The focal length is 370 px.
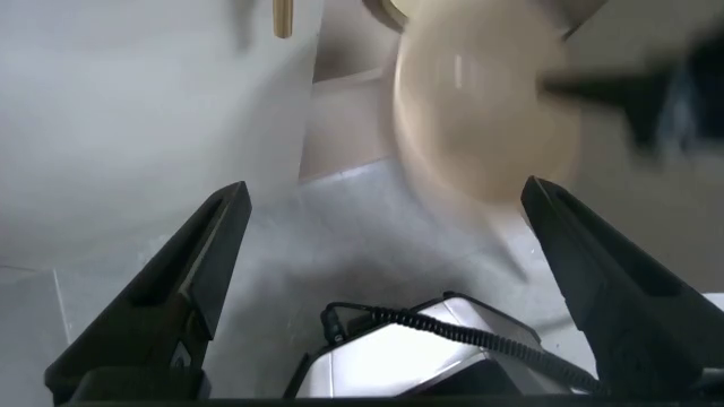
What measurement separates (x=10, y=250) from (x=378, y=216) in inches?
22.90

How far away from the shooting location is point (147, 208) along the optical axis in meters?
0.46

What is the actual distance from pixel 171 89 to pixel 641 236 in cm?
60.2

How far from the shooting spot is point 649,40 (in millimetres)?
407

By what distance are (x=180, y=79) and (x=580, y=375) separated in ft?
2.22

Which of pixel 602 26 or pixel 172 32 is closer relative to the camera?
pixel 172 32

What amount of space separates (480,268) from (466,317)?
302 mm

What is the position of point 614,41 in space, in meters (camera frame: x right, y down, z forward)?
(0.303, -0.200, 0.437)

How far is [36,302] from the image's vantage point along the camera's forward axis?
1.854ft

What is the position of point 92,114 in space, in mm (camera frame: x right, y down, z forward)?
(-197, -68, 266)

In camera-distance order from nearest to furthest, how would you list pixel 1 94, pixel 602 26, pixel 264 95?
pixel 1 94
pixel 264 95
pixel 602 26

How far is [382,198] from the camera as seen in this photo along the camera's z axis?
80.9cm

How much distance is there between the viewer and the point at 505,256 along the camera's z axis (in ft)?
2.75

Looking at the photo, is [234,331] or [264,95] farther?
[234,331]

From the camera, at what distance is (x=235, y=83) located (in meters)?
0.30

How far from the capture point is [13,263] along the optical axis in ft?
1.52

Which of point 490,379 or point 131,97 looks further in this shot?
point 490,379

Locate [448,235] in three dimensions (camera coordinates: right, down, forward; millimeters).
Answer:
(193, 62, 821)

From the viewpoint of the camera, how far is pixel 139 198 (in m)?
0.43

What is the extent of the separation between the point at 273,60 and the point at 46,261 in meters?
0.46

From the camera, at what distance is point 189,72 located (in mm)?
268

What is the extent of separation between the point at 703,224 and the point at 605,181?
0.397ft

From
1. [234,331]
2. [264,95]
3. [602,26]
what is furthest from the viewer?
[234,331]
